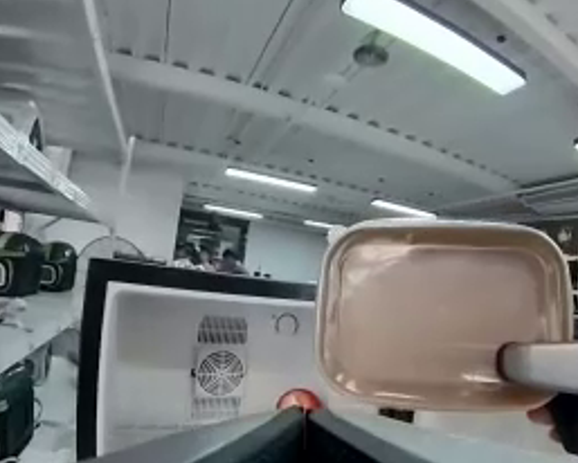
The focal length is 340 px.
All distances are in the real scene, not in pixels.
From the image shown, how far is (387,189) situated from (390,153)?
103.6cm

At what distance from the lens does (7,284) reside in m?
1.076

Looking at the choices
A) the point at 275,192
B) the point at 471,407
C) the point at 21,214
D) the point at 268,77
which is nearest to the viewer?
the point at 471,407

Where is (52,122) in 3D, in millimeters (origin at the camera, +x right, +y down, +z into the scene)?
(-1176, -552, 1475)

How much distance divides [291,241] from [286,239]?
0.073m

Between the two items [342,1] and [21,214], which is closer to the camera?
[342,1]

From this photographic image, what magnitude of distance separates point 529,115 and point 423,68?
3.739ft

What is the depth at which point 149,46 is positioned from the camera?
2.435 meters

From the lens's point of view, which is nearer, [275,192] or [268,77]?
[268,77]

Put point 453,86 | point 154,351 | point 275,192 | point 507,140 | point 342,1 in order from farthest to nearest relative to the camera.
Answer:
1. point 275,192
2. point 507,140
3. point 453,86
4. point 342,1
5. point 154,351

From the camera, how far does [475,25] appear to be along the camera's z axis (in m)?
1.755

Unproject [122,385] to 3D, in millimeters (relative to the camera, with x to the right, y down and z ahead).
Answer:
(-273, 250, 494)

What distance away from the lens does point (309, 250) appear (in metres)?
4.747

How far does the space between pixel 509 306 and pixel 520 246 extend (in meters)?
0.042

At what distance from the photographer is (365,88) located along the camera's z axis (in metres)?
2.723

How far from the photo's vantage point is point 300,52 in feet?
7.811

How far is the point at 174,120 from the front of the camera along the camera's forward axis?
12.168 ft

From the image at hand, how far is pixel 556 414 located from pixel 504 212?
4.855 meters

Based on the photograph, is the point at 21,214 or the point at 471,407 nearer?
the point at 471,407

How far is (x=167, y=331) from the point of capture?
21.20 inches

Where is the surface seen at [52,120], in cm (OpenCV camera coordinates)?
(-115.6, -55.4, 144.9)

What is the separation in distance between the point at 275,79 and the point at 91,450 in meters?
2.912

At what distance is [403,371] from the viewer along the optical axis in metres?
0.206
